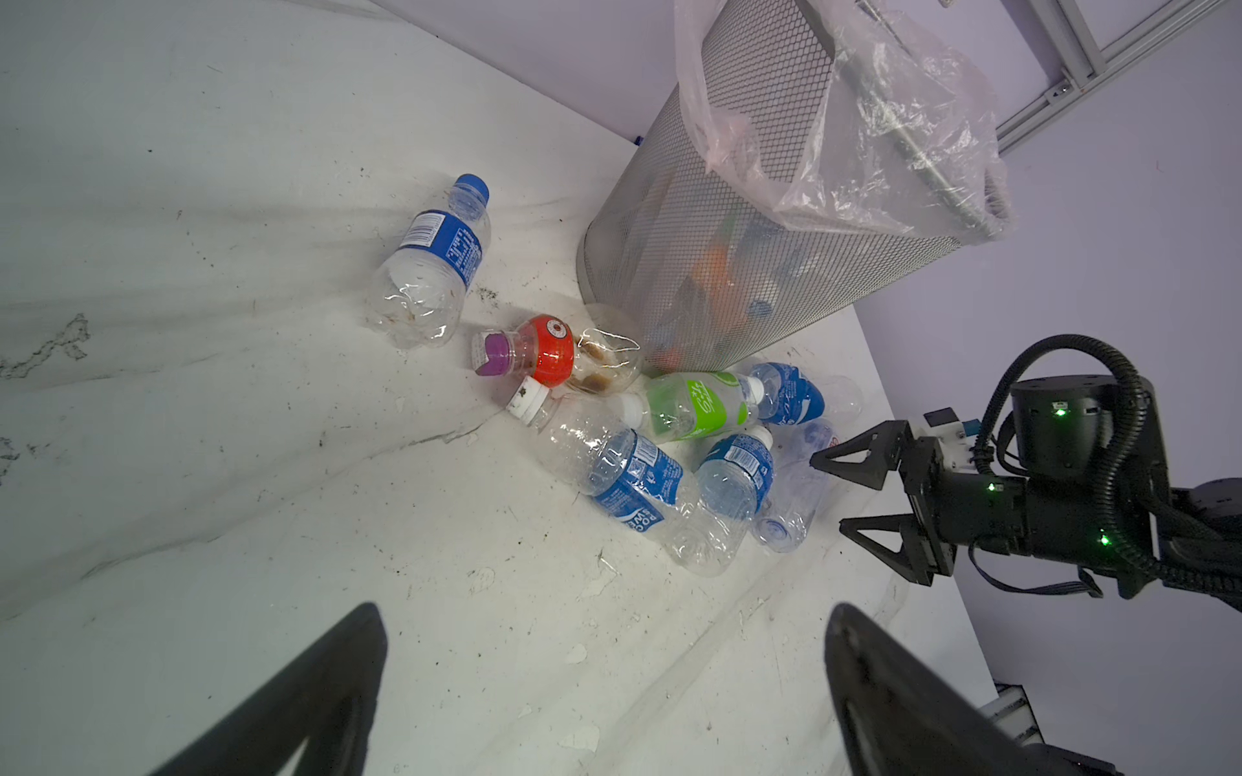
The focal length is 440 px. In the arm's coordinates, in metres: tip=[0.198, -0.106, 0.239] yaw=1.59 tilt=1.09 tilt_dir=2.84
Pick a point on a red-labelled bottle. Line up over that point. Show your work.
Red-labelled bottle: at (532, 351)
Spot straight below the gripper: (403, 649)
Error right in the image ≈ 0.043 m
Error up in the image ≈ 0.185 m
Image right, in the arm's axes = (cos(yaw), sin(yaw)) = (cos(1.59), sin(1.59)) = (-0.019, 1.000)
Image up, in the arm's axes = (-sin(yaw), cos(yaw)) = (-1.000, -0.019)
Move = error right × image right + error up × image up = 0.043 × (-0.019, 1.000) + 0.185 × (-1.000, -0.019) = (-0.186, 0.039) m
Goal = tip + move = (0.198, -0.106) + (-0.186, 0.039) = (0.012, -0.067) m
Distance to move = √((-0.186)² + 0.039²) = 0.190 m
Lined up before the move (within 0.02 m)? 0.190 ≥ 0.02, so no
